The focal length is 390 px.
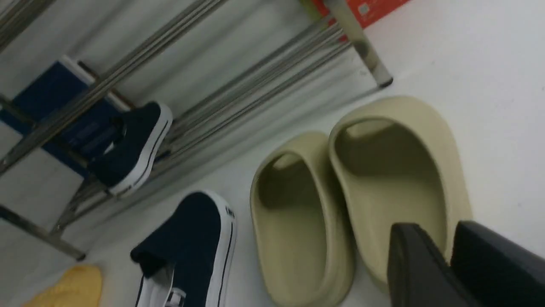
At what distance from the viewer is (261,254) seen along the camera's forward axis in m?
0.380

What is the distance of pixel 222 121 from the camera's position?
810 mm

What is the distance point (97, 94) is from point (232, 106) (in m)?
0.258

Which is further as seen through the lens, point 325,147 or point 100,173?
point 100,173

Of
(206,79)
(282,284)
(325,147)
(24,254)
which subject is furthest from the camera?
(24,254)

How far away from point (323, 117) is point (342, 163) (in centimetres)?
21.4

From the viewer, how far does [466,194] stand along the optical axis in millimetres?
303

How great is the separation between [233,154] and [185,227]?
20.2 centimetres

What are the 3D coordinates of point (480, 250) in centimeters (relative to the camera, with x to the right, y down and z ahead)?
(5.1, 2.3, 10.0)

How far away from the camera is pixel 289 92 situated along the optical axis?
2.315 ft

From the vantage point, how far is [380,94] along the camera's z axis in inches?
19.93

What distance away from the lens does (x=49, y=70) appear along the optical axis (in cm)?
81.0

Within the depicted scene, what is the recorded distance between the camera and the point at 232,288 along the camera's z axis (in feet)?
1.453

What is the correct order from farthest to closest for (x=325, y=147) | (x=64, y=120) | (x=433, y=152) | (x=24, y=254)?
(x=24, y=254)
(x=64, y=120)
(x=325, y=147)
(x=433, y=152)

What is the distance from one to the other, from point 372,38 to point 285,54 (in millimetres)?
181

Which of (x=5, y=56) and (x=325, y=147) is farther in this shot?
(x=5, y=56)

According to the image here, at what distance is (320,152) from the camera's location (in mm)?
389

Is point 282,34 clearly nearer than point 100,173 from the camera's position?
No

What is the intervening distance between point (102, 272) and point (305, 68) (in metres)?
0.532

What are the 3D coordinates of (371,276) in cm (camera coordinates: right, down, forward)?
(6.9, 8.7, 29.4)

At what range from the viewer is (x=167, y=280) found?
502mm

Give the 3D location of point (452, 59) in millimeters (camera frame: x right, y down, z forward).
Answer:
(202, -118, 457)

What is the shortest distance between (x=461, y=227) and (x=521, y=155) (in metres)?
0.248
